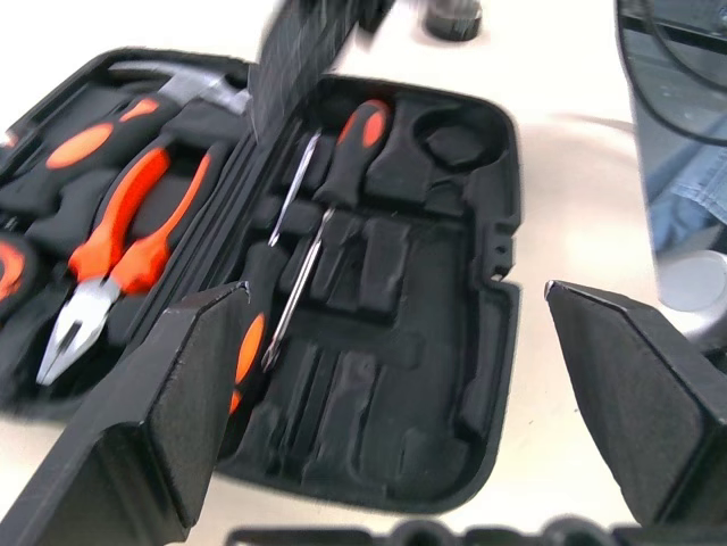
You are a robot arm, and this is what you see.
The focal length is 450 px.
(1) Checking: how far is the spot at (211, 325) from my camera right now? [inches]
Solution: 3.1
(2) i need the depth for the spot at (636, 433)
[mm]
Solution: 70
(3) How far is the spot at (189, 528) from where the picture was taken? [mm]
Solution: 72
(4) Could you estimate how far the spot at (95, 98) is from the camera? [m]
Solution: 0.281
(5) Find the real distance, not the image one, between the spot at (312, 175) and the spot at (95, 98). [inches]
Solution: 6.1
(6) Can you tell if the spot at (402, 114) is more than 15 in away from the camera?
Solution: no
